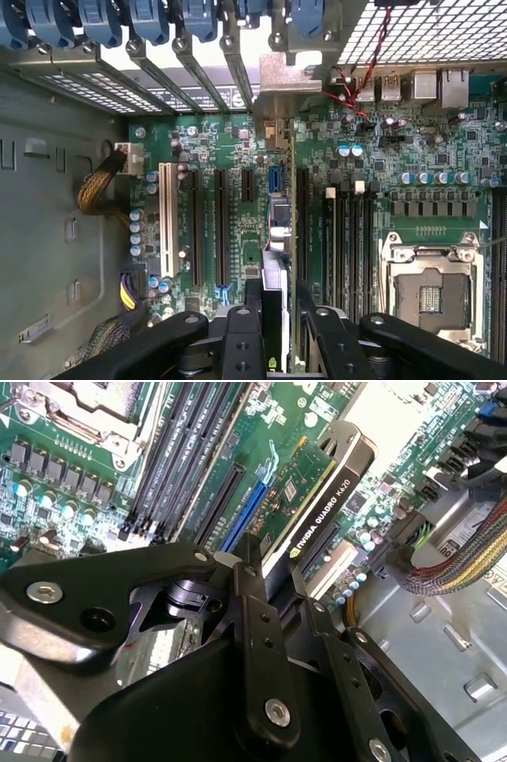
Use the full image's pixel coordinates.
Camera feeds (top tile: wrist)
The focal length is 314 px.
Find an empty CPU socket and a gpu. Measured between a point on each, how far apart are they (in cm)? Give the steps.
Empty CPU socket: pixel (431, 289), depth ≈ 23.1 cm
Gpu: pixel (273, 269), depth ≈ 15.0 cm
Difference in the image plane ≈ 12.8 cm
Depth difference = 23.1 - 15.0 = 8.1 cm
Distance = √(difference in the image plane² + depth difference²) = √(12.8² + 8.1²) = 15.1 cm
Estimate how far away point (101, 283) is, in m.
0.219
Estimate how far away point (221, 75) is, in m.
0.162
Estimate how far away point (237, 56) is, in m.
0.134
